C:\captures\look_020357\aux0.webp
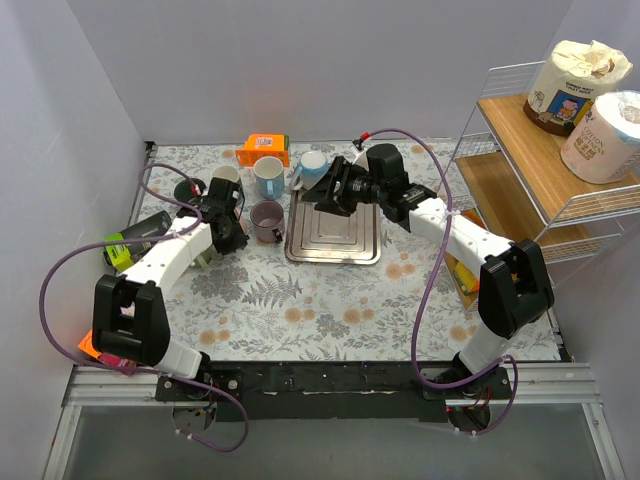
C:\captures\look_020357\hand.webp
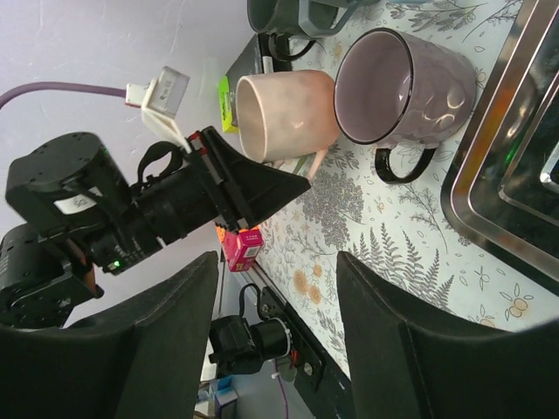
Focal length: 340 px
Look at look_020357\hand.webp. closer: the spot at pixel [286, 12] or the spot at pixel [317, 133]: the spot at pixel [317, 133]
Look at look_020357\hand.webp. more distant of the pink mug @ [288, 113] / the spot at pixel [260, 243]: the spot at pixel [260, 243]
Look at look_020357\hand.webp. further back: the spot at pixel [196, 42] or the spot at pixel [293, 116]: the spot at pixel [196, 42]
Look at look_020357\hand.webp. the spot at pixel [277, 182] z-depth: 34.2 cm
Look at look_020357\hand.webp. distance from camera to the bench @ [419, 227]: 34.7 cm
